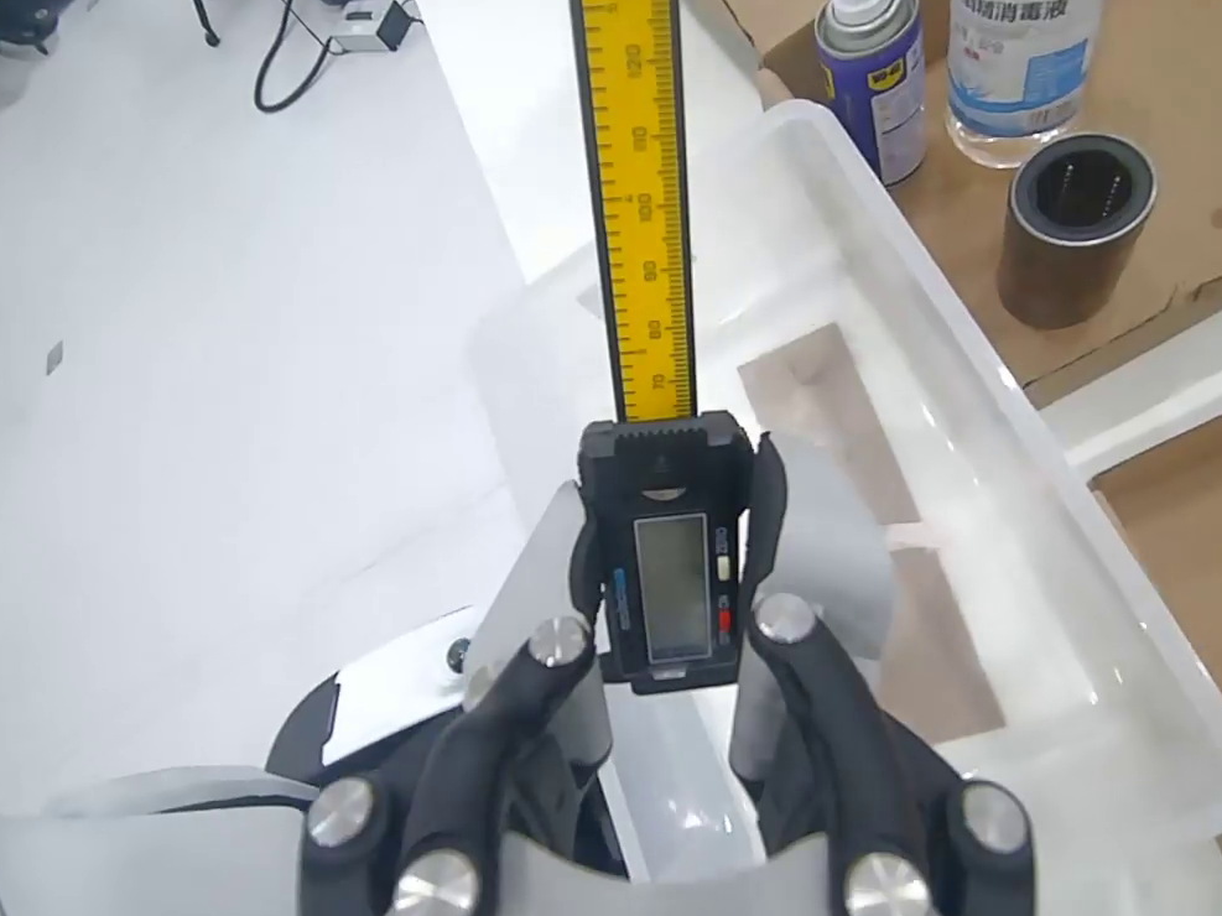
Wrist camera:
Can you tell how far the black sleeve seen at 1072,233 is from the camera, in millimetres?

It's roughly 216 mm from the lens.

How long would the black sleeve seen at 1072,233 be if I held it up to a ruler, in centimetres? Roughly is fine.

About 8 cm, I think.

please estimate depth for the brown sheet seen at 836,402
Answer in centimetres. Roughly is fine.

Depth: 31 cm.

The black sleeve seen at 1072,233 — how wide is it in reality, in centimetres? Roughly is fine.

My estimate is 5 cm.

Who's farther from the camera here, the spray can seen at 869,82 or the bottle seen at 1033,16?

The spray can is farther.

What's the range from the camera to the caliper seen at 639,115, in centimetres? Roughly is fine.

Around 9 cm.

